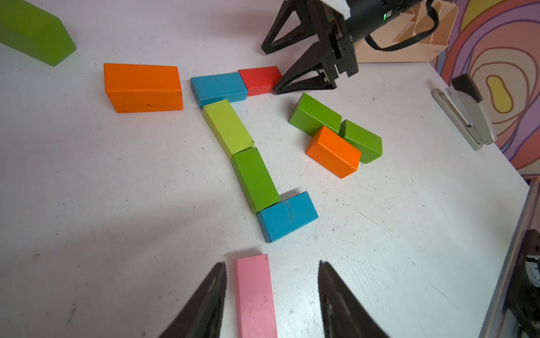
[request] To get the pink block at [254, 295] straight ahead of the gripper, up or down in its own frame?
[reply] Shift down.
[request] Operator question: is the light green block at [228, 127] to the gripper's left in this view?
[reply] yes
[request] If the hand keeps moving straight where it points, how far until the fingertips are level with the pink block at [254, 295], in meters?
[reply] Around 0.030 meters forward.
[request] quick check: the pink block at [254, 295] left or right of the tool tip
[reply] Pretty sure it's left.
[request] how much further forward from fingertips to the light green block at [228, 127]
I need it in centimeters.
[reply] 13.6 centimeters along the approach axis.
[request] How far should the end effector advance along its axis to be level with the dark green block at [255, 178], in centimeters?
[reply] Approximately 10.3 centimeters.
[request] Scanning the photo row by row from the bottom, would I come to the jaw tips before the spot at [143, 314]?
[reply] No.
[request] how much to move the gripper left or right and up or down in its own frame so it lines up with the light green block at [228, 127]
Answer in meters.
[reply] It's 0.046 meters left and 0.031 meters up.
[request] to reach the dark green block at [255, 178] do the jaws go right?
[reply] no
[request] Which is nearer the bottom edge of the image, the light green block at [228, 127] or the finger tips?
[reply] The finger tips are closer to the bottom edge than the light green block at [228, 127].
